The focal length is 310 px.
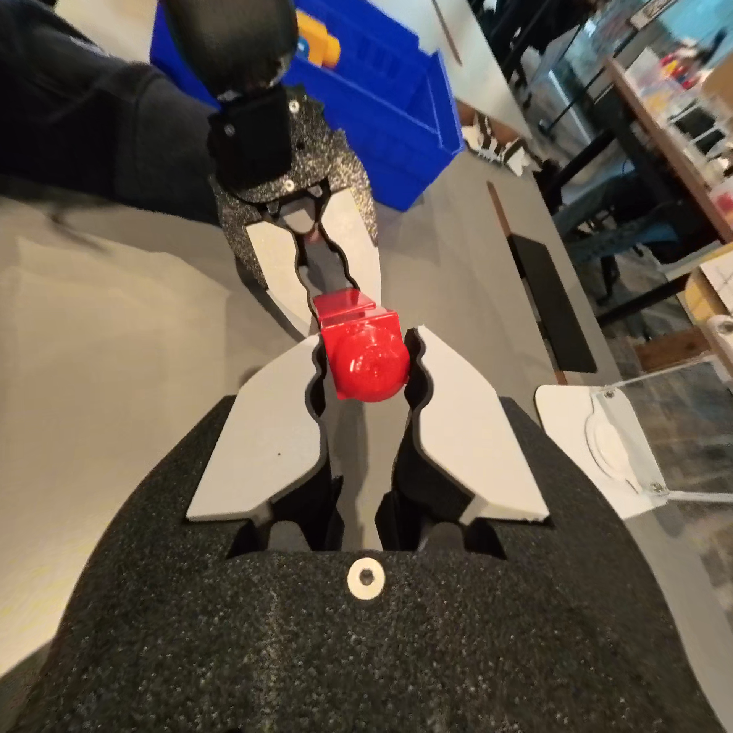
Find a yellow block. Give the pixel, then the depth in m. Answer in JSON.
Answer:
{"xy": [317, 39], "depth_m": 0.360}

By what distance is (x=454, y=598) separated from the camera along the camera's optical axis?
4.6 centimetres

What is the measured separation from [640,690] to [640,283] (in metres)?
3.630

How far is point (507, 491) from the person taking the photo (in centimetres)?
6.5

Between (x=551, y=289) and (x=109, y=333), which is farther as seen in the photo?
(x=551, y=289)

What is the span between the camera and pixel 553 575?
0.052 metres

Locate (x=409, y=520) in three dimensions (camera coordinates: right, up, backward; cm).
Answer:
(3.5, -12.5, -25.0)

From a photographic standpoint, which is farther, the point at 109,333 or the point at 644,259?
the point at 644,259

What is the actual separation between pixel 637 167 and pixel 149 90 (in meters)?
2.033

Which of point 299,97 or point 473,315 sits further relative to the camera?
point 473,315

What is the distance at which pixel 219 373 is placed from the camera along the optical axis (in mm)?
234

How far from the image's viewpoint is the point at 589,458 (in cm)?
38.6

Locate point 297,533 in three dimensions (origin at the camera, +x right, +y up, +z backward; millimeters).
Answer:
(-13, -31, -58)

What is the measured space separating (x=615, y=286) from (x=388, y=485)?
2.995m

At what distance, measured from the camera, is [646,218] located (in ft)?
5.191

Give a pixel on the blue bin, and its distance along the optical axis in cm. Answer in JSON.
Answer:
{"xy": [380, 119], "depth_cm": 30.5}

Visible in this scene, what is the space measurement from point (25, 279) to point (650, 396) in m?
2.715

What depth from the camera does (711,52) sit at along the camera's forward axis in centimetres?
273.8

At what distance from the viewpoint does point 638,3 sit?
11.174 ft
